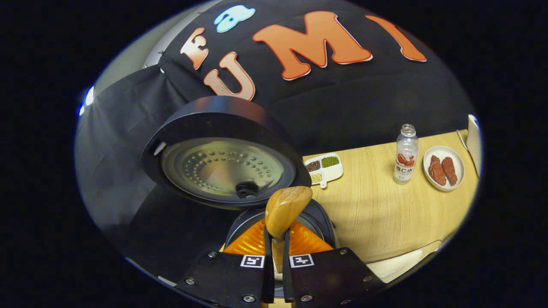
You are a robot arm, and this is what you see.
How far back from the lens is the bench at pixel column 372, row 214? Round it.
I'd estimate 26 cm.

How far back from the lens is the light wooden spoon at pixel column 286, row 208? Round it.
I'd estimate 9 cm.

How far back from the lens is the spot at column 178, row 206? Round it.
I'd estimate 73 cm.

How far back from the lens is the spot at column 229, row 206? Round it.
I'd estimate 24 cm.

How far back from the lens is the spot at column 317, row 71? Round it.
I'd estimate 37 cm.

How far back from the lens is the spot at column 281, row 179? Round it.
I'd estimate 19 cm.

